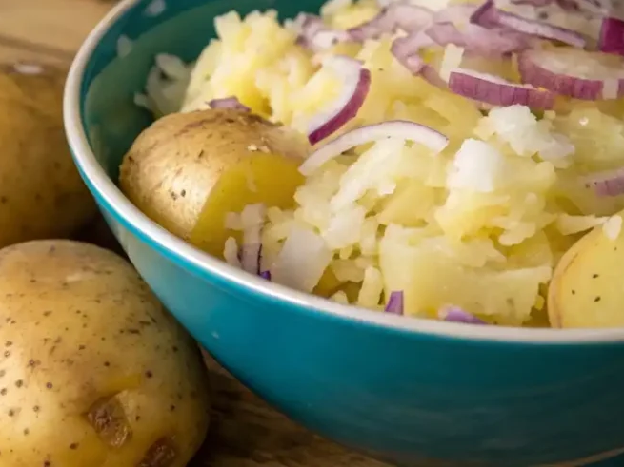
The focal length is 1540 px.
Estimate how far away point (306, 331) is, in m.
0.344
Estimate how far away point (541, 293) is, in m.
0.370
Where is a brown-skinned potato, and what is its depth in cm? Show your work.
Location: (211, 171)
Edge pixels: (121, 186), (306, 151)
Apparent size = sqrt((306 - 121)^2 + (186 - 151)^2) = 188 px
Physical size ≈ 4.9 cm
Distance from the camera = focal length * physical size / apparent size = 1540 * 4.9 / 188 = 40.1 cm
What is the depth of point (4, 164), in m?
0.454
